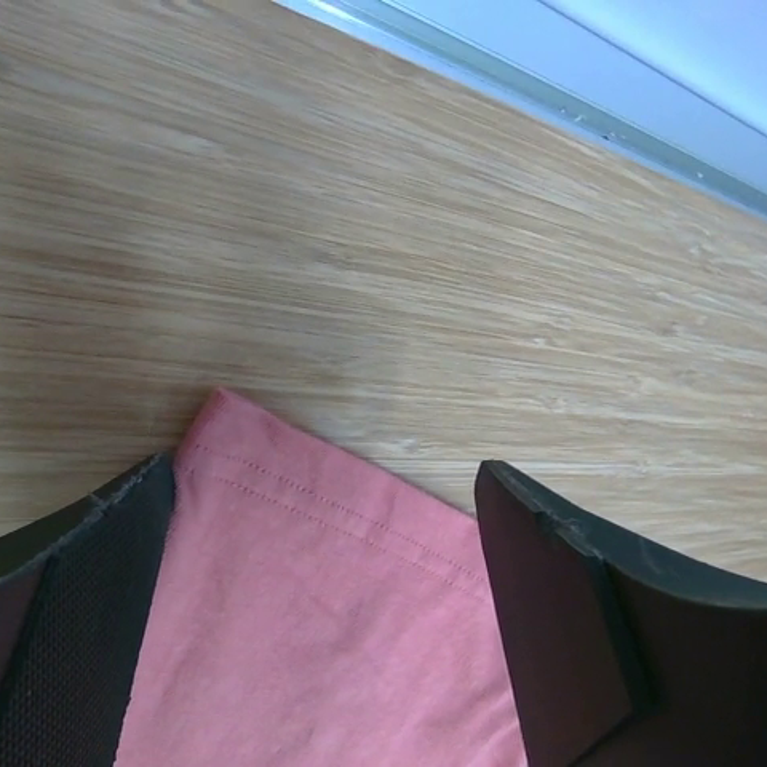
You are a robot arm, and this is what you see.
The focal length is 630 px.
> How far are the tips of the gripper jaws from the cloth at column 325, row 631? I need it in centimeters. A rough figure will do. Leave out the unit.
7
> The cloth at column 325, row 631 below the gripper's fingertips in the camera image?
yes
